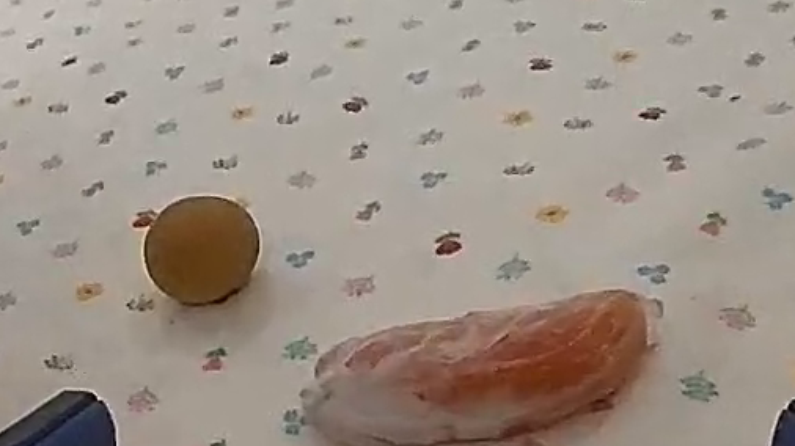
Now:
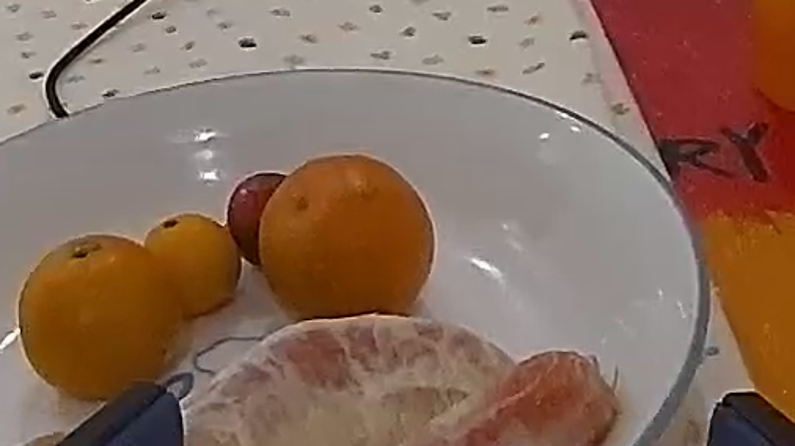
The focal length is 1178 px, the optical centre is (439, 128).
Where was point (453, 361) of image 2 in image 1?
out of view
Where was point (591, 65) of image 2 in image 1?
out of view
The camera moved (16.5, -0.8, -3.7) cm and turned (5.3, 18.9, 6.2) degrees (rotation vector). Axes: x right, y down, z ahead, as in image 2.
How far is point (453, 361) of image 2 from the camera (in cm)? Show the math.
Match in image 1: out of view, so can't triangulate
Estimated depth ≈ 24.4 cm
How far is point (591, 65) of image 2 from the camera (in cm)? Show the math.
Match in image 1: out of view, so can't triangulate
Estimated depth ≈ 40.8 cm
